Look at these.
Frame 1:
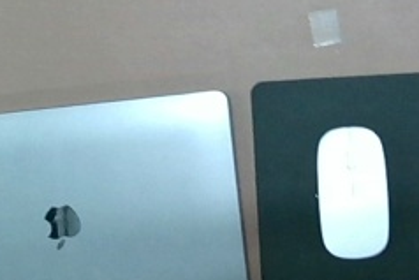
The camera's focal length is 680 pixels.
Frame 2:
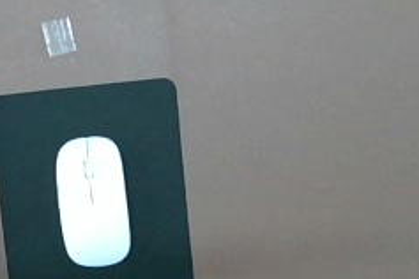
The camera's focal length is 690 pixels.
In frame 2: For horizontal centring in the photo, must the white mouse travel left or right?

Right.

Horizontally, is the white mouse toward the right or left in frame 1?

Right.

